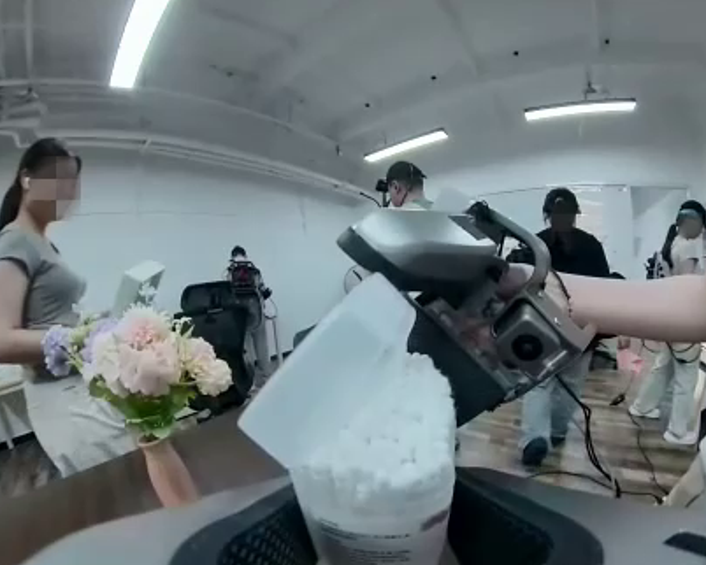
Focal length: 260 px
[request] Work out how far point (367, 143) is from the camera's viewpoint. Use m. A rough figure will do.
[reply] 4.54 meters.
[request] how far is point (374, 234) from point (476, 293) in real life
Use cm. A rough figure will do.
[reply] About 9 centimeters, straight-line.
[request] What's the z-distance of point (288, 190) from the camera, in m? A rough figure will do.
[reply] Looks like 4.09 meters.
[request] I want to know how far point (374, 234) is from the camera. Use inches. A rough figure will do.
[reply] Depth: 3 inches.
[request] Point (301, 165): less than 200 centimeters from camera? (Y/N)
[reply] N
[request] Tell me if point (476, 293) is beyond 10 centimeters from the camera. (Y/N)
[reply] Y
